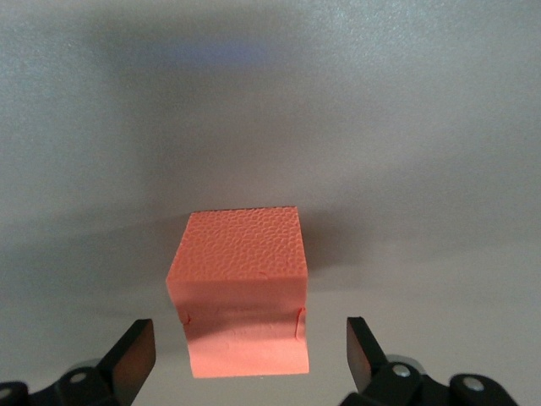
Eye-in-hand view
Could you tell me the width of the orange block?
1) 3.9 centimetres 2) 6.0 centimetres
2) 6.0 centimetres
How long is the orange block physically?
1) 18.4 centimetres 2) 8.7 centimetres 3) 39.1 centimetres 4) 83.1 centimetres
2) 8.7 centimetres
